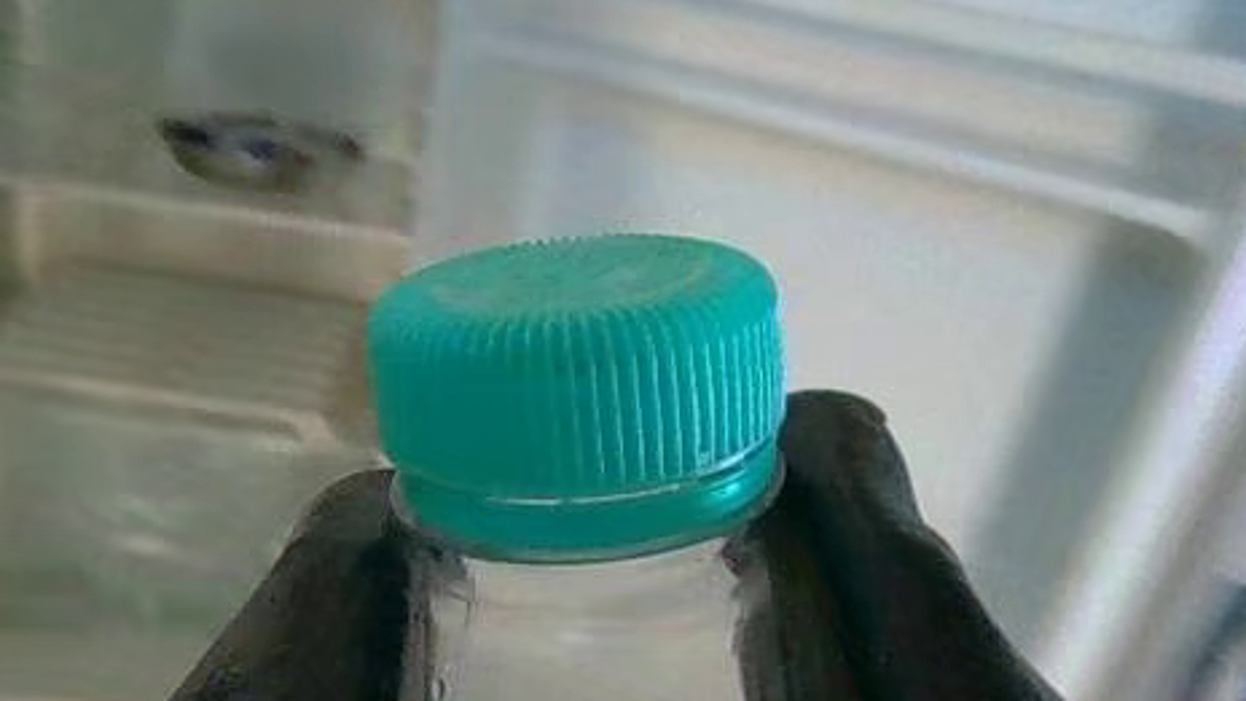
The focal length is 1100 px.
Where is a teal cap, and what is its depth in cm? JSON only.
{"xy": [578, 396], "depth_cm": 6.8}
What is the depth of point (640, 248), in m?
0.083
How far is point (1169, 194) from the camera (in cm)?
41.4
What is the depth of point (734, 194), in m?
0.498
